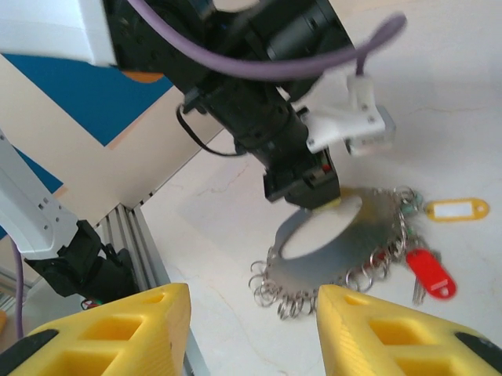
Would a line sliding down from the top of the photo reach the red tag at (434, 278) before the yellow tag at (463, 209)?
A: yes
B: no
B: no
If you rotated this photo by 180 degrees, would the yellow tag at (463, 209) be the lower of the two, compared with the red tag at (434, 278)?
A: no
B: yes
B: yes
To slide the red tag at (434, 278) away from the centre of the photo, which side of it should I push, left or right?
A: right
B: left
B: left
